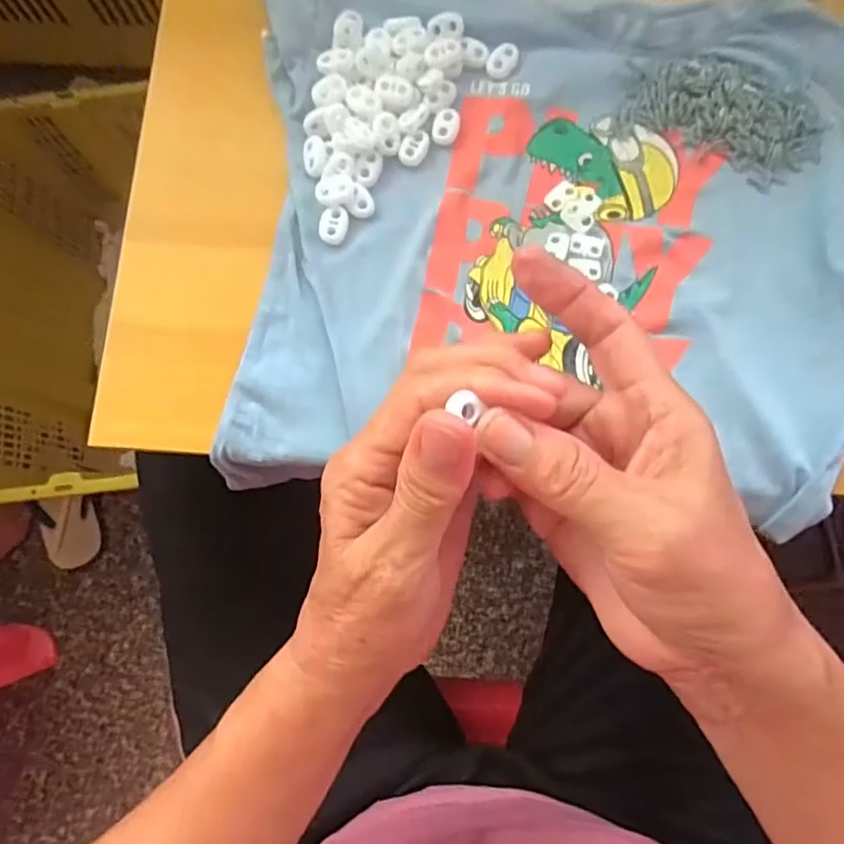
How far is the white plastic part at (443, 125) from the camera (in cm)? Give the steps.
Endpoints: (446, 108), (446, 146)
True size ≈ 2.2 cm
Size in pixels = 146 − 108 = 38 px
Focal length ≈ 590 px
Distance from the camera = focal length × true size / size in pixels = 590 × 2.2 / 38 = 34.2 cm
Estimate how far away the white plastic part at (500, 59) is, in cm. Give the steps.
Endpoints: (503, 43), (503, 79)
True size ≈ 2.2 cm
Size in pixels = 79 − 43 = 36 px
Distance from the camera = focal length × true size / size in pixels = 590 × 2.2 / 36 = 36.1 cm
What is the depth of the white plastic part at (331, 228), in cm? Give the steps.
Endpoints: (333, 207), (334, 246)
True size ≈ 2.2 cm
Size in pixels = √((334 − 333)² + (246 − 207)²) = 39 px
Distance from the camera = focal length × true size / size in pixels = 590 × 2.2 / 39 = 33.3 cm
